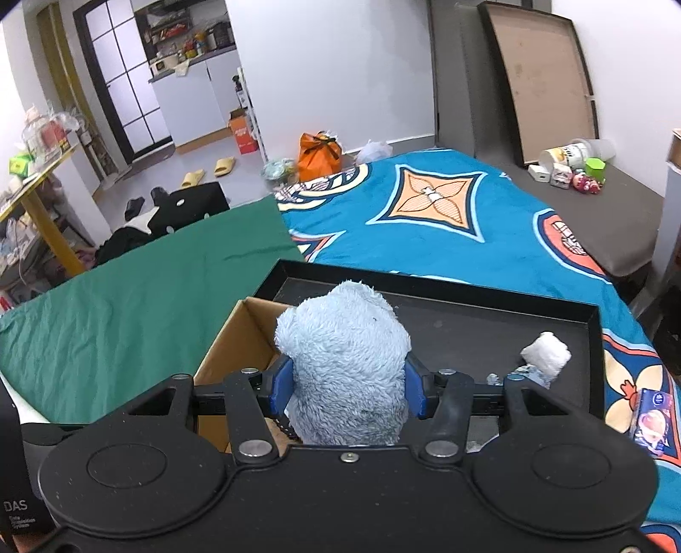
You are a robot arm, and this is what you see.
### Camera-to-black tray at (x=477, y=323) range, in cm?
33.4 cm.

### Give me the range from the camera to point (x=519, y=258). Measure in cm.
39.2 cm.

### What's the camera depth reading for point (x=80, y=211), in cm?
126.9 cm.

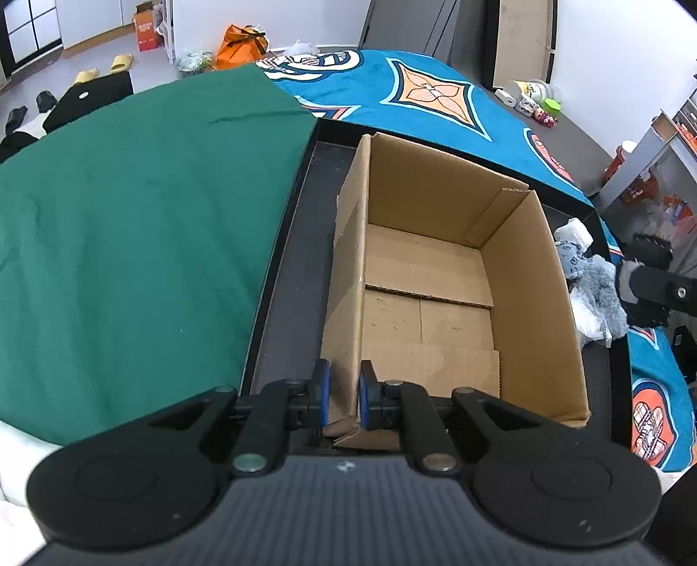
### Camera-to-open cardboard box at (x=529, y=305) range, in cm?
21.9 cm.

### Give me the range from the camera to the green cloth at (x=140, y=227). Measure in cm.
26.9 cm.

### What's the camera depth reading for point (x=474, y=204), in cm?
25.1 cm.

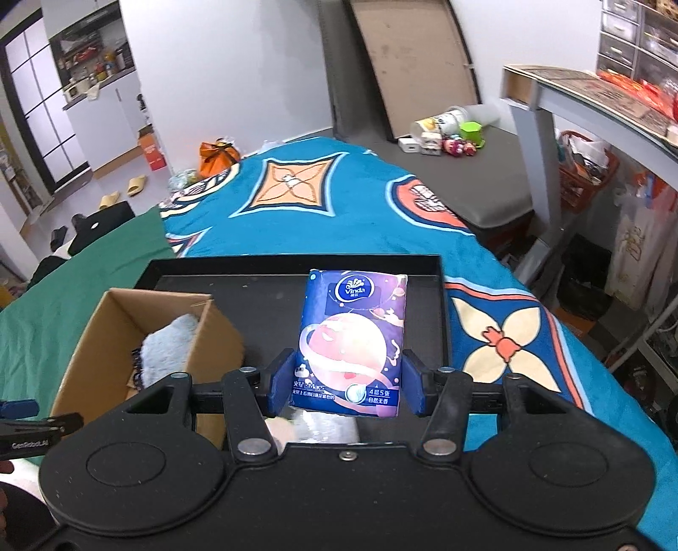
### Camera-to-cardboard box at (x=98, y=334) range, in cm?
25.5 cm.

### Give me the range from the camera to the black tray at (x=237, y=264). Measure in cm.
39.2 cm.

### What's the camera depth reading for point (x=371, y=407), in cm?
11.7 cm.

